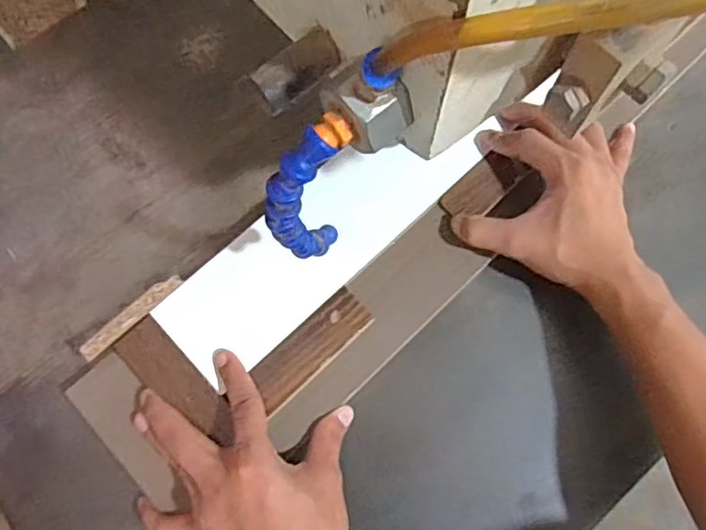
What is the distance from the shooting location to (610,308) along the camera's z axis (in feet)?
1.30

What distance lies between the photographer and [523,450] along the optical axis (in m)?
0.43

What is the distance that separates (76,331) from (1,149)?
168 millimetres

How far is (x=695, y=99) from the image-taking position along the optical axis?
0.50 m

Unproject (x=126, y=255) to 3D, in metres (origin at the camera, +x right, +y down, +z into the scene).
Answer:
(-0.175, -0.007, 0.458)

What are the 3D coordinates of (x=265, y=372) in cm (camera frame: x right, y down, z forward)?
(-6.0, 7.3, 40.3)

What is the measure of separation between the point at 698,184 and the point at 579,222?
0.16 m

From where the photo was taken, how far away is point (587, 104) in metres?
0.24

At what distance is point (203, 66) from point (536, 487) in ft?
1.40

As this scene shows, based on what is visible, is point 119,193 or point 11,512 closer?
point 11,512

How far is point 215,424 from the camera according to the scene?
395mm

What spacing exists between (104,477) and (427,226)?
29.1cm

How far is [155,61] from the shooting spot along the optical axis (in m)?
0.51

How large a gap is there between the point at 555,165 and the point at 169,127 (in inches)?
12.21

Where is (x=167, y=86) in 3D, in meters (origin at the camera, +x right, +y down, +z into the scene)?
(-0.159, -0.153, 0.507)

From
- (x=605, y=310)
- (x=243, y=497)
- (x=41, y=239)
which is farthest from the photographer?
(x=41, y=239)

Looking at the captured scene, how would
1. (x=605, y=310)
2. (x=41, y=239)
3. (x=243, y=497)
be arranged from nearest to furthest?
1. (x=243, y=497)
2. (x=605, y=310)
3. (x=41, y=239)

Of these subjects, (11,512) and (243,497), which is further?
(11,512)

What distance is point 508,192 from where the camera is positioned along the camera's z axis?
45.0 centimetres

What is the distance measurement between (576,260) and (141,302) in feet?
0.99

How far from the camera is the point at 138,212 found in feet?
1.54

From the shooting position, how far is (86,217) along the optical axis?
18.47 inches
